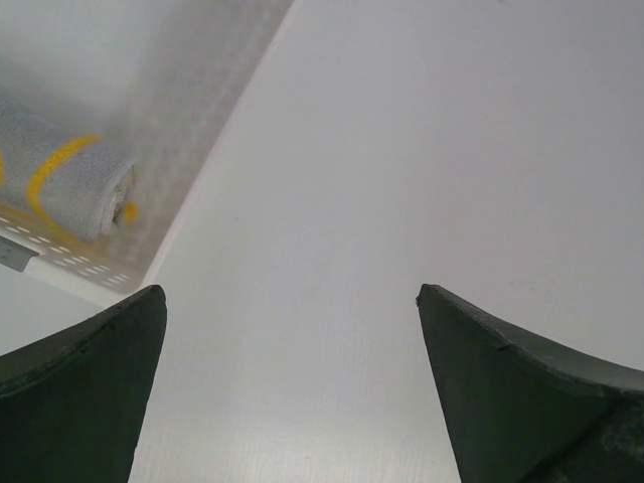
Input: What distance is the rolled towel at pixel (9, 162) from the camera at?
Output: 25.1 cm
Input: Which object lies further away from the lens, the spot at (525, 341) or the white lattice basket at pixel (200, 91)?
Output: the white lattice basket at pixel (200, 91)
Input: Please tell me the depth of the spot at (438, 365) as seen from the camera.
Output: 13.7 cm
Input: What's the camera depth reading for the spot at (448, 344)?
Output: 12.7 cm
